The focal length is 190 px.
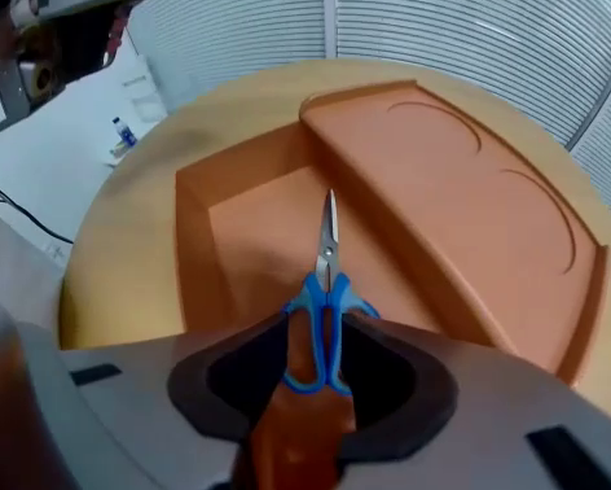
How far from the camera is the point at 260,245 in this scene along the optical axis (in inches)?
6.40

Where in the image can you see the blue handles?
[322,329]

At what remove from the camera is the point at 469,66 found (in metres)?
0.362

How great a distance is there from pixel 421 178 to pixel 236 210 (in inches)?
6.23

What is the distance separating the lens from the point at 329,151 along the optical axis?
0.132 meters

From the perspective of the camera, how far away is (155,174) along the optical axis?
0.789ft

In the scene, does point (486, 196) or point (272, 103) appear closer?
point (486, 196)

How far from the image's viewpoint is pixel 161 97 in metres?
0.883

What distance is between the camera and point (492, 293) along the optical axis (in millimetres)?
70

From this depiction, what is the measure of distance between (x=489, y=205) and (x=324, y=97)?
0.149 m

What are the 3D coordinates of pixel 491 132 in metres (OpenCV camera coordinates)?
(0.157, -0.091, 0.107)

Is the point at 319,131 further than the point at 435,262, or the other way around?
the point at 319,131

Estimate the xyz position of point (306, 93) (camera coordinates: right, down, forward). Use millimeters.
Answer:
(-3, -281, 304)

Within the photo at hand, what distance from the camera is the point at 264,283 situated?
0.150 m

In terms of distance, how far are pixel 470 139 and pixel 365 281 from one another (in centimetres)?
14.2

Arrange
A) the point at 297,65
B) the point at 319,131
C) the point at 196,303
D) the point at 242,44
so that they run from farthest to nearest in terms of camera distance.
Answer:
the point at 242,44 > the point at 297,65 > the point at 319,131 > the point at 196,303

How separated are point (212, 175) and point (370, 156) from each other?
0.136 metres

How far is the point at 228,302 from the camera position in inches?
5.79
